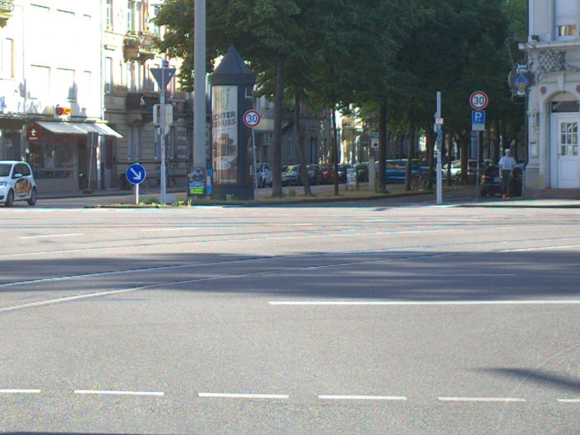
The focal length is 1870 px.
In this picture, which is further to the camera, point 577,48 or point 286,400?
point 577,48

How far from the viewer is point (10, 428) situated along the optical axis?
31.4 feet

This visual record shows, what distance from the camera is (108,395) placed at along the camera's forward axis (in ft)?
35.4

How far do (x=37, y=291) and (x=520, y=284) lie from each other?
4988mm

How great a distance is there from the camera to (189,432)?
955 cm

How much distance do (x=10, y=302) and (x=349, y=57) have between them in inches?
2216

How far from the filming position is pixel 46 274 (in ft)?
66.5

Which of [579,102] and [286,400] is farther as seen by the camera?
[579,102]

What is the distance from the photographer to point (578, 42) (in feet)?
193

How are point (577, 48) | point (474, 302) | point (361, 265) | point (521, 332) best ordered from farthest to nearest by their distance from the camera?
point (577, 48), point (361, 265), point (474, 302), point (521, 332)

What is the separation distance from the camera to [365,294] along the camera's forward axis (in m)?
18.1

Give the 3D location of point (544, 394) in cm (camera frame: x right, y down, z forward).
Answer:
(155, 107, 1147)

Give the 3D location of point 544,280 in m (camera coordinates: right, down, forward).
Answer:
(2.70, 0.66, 20.06)

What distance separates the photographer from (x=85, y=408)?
10211mm

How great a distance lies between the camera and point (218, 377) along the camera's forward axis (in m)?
11.7

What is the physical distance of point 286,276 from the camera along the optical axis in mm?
20295

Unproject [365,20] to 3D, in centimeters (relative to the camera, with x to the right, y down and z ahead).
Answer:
(280, -721, 6902)

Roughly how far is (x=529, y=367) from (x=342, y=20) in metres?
56.3

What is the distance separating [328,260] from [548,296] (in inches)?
208

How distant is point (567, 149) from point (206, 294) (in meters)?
43.3

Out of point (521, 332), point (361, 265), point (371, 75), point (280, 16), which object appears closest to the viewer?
point (521, 332)

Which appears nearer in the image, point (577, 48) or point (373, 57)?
point (577, 48)

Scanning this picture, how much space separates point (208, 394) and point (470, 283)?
28.4 feet
